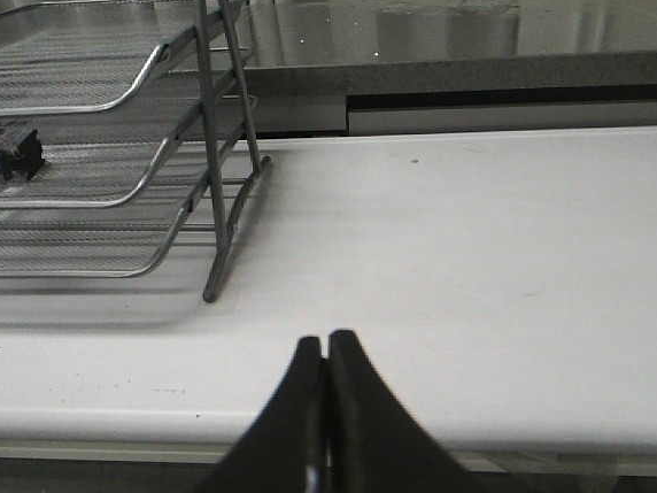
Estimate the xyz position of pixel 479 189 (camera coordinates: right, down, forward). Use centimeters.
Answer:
(15.6, -6.0, 58.6)

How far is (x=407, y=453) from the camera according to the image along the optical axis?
0.072 meters

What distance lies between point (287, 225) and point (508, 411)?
10.86 inches

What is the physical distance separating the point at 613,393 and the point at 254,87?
537 millimetres

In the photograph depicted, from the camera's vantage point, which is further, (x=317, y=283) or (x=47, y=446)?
(x=317, y=283)

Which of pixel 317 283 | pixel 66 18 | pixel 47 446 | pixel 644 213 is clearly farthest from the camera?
pixel 66 18

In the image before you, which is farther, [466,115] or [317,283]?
[466,115]

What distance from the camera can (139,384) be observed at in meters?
0.371

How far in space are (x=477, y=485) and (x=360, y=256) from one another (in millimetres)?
423

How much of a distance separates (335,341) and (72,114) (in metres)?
0.311

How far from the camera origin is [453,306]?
0.422m

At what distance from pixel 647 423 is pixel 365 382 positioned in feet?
0.990

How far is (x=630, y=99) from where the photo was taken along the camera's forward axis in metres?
0.692

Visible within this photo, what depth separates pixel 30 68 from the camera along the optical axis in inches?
19.50

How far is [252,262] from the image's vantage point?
48.9 centimetres

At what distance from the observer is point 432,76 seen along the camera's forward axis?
0.685 metres

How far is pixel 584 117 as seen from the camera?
0.704 meters

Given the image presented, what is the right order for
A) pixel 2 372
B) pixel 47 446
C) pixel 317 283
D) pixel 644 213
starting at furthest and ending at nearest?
pixel 644 213 → pixel 317 283 → pixel 2 372 → pixel 47 446

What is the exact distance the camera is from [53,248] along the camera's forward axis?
0.517 meters

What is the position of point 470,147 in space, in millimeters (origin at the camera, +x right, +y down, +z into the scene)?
(170, -119, 678)

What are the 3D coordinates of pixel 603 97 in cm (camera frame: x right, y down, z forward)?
(33.5, -18.2, 69.3)

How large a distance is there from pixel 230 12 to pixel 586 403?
1.348 feet

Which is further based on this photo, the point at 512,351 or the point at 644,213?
the point at 644,213
